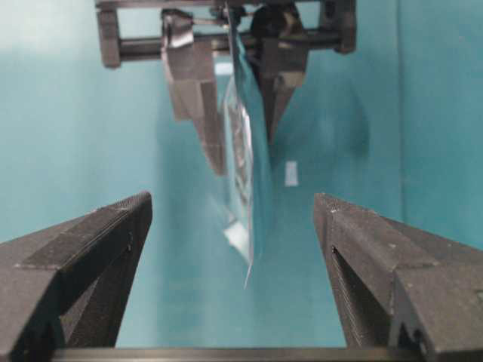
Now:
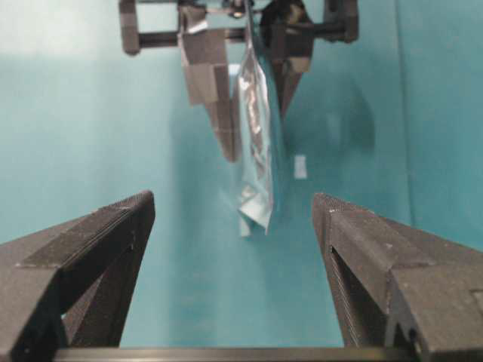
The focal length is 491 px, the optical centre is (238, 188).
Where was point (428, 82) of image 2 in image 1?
[426, 84]
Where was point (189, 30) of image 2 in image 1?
[173, 44]
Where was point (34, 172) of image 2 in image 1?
[16, 178]
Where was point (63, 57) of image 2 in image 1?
[44, 55]
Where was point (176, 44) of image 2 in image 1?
[159, 58]
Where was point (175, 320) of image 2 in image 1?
[162, 329]
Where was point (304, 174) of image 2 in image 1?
[295, 181]
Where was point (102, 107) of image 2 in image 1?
[86, 109]
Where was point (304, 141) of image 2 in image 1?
[296, 146]
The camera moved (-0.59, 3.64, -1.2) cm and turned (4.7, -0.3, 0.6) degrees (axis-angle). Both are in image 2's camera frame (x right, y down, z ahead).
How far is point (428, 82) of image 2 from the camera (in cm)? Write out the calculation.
In image 1: (426, 84)
Lens distortion: small
Corrected for the turn = (426, 84) rotated by (-4.7, 0.3, -0.6) degrees = (425, 123)
Parallax in y = 123 − 82 = 41 px
Pixels from centre = 123 − 188 = -65 px
Depth = (focal length × move down − pixels from centre × move ahead) ÷ parallax = (491 × 3.64 − (-65) × (-1.2)) ÷ 41 = (1787.24 − 78) ÷ 41 = 1709.24 ÷ 41 = 41.7 cm
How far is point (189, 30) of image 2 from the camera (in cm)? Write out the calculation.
In image 1: (173, 44)
Lens distortion: small
Corrected for the turn = (173, 44) rotated by (-4.7, 0.3, -0.6) degrees = (176, 88)
Parallax in y = 88 − 30 = 58 px
Pixels from centre = 88 − 188 = -100 px
Depth = (focal length × move down − pixels from centre × move ahead) ÷ parallax = (491 × 3.64 − (-100) × (-1.2)) ÷ 58 = (1787.24 − 120) ÷ 58 = 1667.24 ÷ 58 = 28.7 cm
